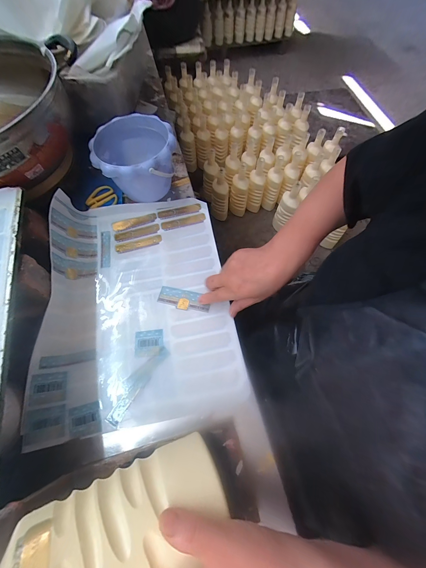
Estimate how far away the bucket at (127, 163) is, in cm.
48.2
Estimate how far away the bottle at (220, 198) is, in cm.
108.9
